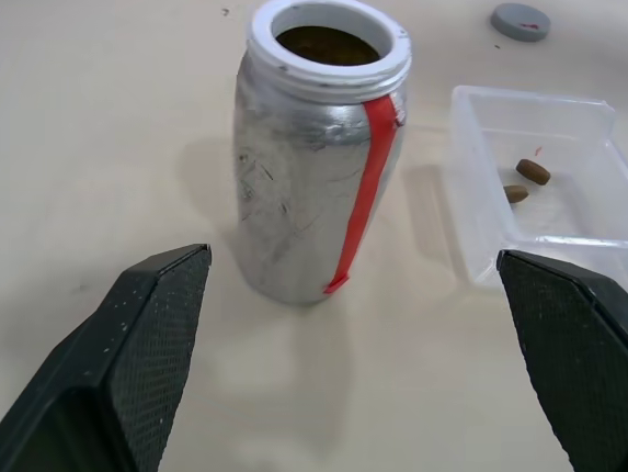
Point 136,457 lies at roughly 65 millimeters from the camera.
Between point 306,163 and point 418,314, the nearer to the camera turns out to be point 306,163.
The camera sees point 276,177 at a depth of 134 millimeters.
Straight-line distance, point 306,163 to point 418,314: 99 millimeters.
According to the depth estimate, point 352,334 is 183 millimeters from the camera.
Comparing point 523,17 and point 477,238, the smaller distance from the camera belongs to point 477,238.
